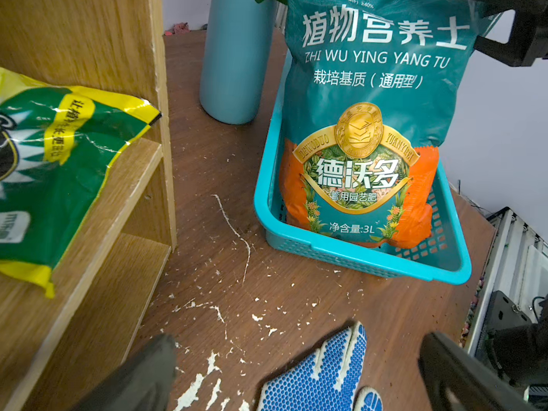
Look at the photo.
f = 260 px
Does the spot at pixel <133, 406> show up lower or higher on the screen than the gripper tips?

lower

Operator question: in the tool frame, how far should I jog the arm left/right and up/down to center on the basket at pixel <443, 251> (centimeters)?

right by 18.8 / down by 11.5

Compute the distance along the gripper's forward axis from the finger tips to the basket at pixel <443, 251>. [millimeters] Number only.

200

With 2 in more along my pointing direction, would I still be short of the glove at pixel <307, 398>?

yes

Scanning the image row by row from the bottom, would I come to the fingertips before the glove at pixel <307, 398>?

no

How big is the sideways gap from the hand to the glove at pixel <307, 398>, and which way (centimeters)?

right by 1.4

